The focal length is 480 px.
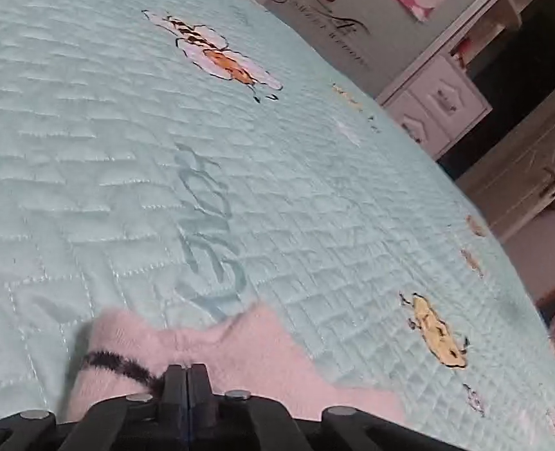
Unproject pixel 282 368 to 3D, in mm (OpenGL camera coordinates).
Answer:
(3, -58, -188)

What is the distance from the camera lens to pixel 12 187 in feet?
0.52

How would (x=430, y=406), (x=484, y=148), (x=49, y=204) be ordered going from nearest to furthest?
(x=49, y=204)
(x=430, y=406)
(x=484, y=148)

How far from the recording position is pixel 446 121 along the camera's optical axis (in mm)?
2165

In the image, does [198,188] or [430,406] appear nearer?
[198,188]

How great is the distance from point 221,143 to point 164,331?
0.19 metres

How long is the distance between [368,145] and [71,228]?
59.1 centimetres

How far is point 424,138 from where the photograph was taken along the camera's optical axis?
2.21 meters

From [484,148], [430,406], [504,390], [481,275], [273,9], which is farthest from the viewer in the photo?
[484,148]

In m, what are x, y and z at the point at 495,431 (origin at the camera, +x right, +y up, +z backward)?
(0.217, -0.186, -0.392)

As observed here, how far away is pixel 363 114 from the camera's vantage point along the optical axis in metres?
0.89

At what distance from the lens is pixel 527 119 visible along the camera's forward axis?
3.02 metres

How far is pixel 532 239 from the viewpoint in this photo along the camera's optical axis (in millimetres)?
2579

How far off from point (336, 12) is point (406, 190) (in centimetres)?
144.2

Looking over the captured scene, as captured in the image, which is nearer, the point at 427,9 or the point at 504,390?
the point at 504,390

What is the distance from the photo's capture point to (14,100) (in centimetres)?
19.1

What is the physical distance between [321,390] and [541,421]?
0.56 m

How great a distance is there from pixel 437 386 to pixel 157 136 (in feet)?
0.89

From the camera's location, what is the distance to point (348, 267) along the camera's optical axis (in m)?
0.35

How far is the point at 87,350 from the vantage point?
135mm

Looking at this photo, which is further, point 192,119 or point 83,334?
point 192,119

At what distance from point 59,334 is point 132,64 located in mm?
229

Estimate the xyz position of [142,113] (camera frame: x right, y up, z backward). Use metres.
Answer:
(-0.078, 0.067, -0.270)
